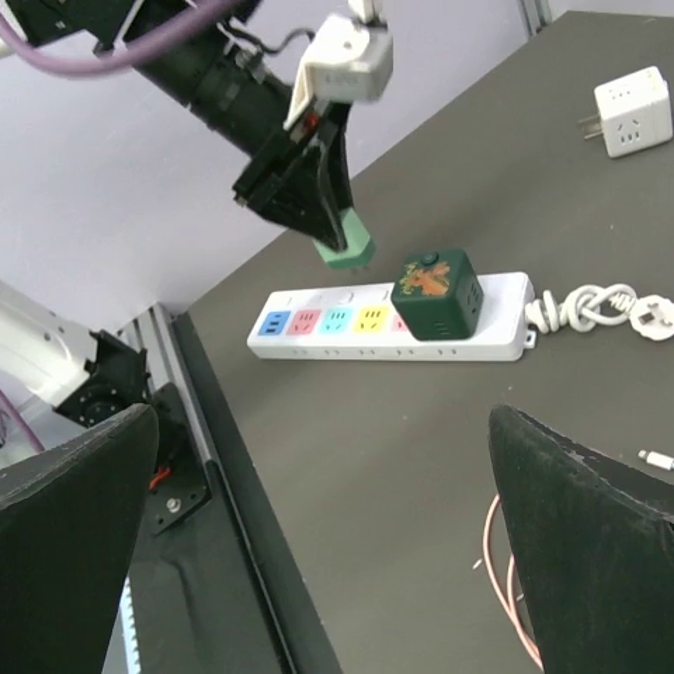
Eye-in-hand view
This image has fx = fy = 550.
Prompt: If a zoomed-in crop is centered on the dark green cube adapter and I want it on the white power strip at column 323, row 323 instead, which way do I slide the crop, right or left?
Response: Left

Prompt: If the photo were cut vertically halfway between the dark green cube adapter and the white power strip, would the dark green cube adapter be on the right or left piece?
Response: Right

